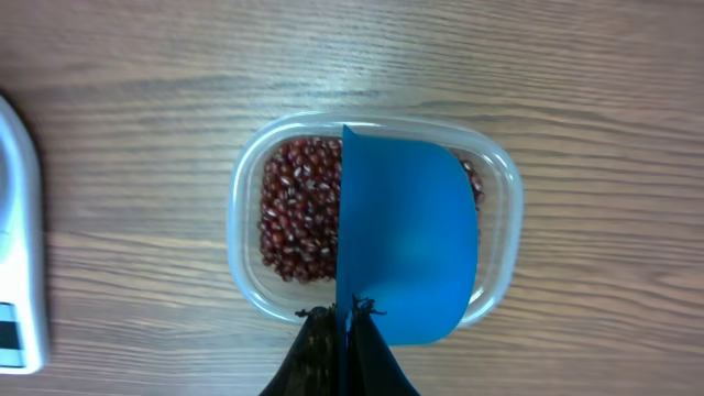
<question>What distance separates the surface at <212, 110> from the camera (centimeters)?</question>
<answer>approx. 24.7 centimeters</answer>
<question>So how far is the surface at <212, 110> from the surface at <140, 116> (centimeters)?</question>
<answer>approx. 5.0 centimeters</answer>
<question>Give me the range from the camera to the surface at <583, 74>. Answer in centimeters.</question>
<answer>approx. 25.5 centimeters</answer>
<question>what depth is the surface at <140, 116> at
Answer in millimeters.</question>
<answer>approx. 245 millimeters</answer>
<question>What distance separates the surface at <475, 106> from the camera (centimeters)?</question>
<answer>approx. 25.5 centimeters</answer>
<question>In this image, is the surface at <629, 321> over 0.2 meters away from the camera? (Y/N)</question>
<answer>Y</answer>
